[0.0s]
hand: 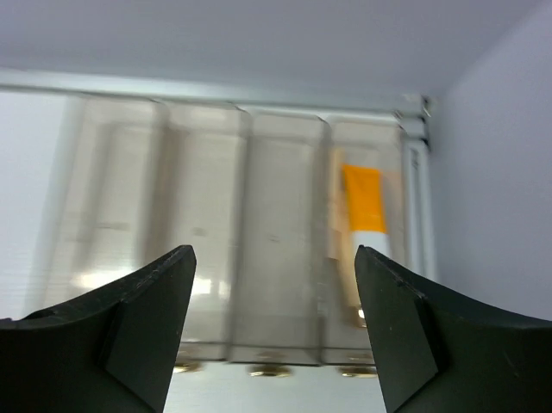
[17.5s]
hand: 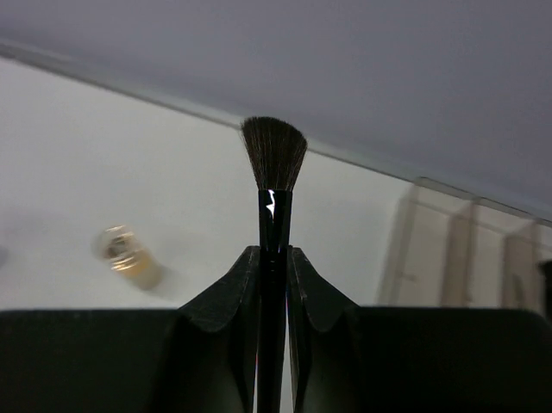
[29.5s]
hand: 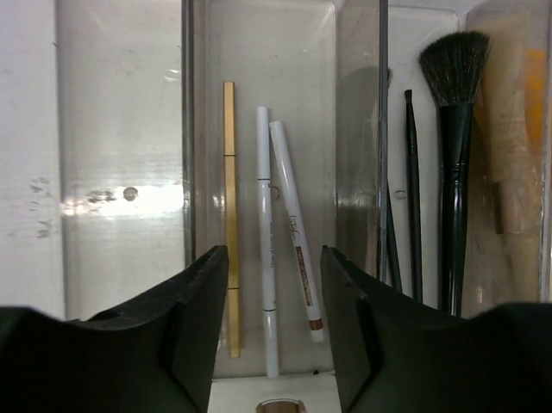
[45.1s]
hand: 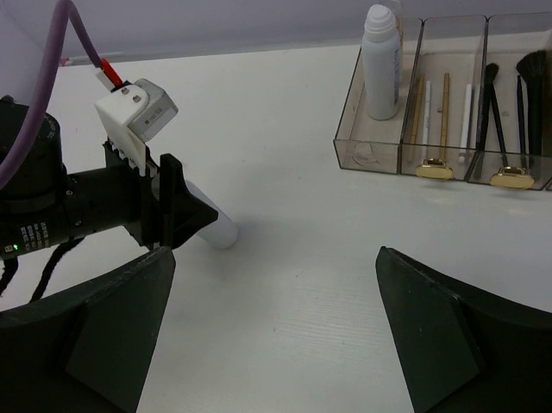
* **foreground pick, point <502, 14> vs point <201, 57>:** point <502, 14>
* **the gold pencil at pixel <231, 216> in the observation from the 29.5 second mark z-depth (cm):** 19
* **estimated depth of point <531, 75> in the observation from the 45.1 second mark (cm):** 44
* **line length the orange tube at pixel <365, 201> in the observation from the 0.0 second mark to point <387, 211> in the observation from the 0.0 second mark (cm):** 4
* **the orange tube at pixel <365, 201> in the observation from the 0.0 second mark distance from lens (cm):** 35
